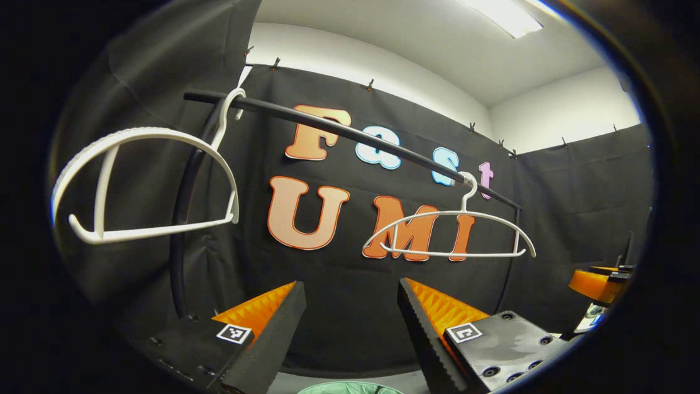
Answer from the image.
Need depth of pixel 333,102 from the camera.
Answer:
0.934 meters
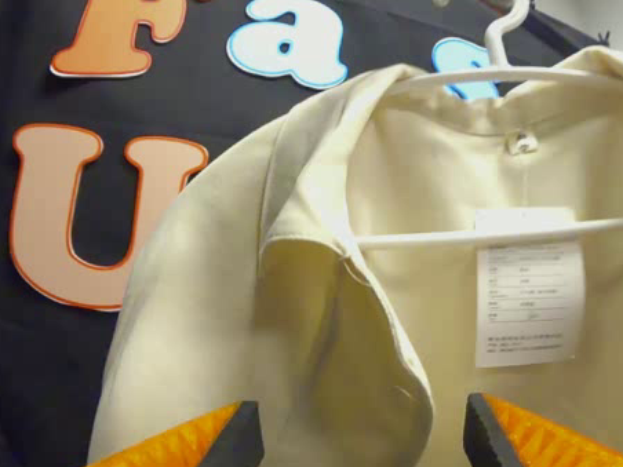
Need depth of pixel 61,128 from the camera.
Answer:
0.636 meters
